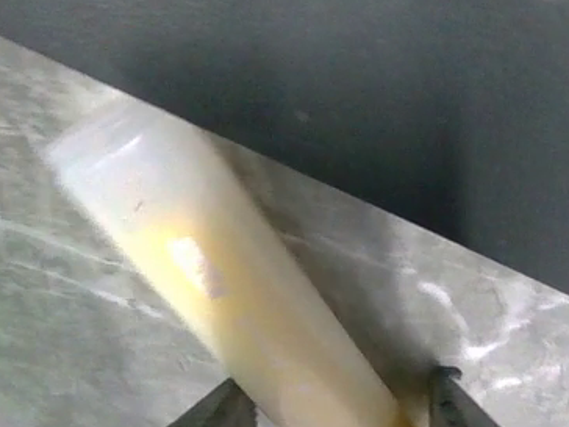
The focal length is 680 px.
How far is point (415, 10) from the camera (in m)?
0.074
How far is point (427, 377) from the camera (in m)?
0.148
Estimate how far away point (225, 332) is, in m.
0.121
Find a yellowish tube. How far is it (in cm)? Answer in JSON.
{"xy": [150, 182], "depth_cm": 10.3}
